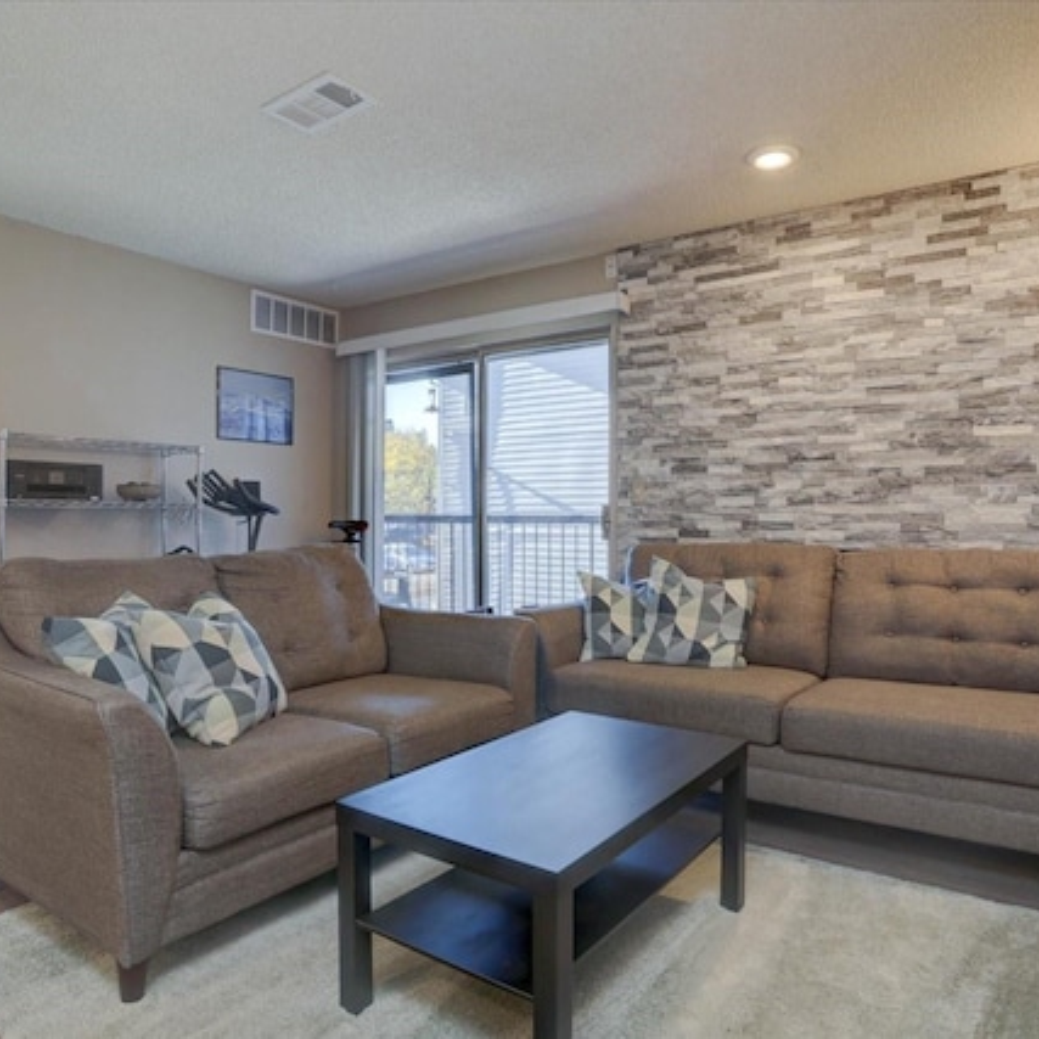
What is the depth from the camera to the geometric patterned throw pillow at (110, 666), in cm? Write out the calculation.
Edge pixels: (42, 635), (170, 715)
Real span parallel to the image plane ≈ 37.8 cm
Apparent span = √((170 − 42)² + (715 − 635)²) = 151 px
Focal length ≈ 770 px
Depth = focal length × real span ÷ apparent span = 770 × 37.8 ÷ 151 = 192.8 cm
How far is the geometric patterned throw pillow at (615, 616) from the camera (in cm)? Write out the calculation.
Edge pixels: (593, 574), (593, 660)
Real span parallel to the image plane ≈ 34.1 cm
Apparent span = 660 − 574 = 86 px
Depth = focal length × real span ÷ apparent span = 770 × 34.1 ÷ 86 = 305.3 cm
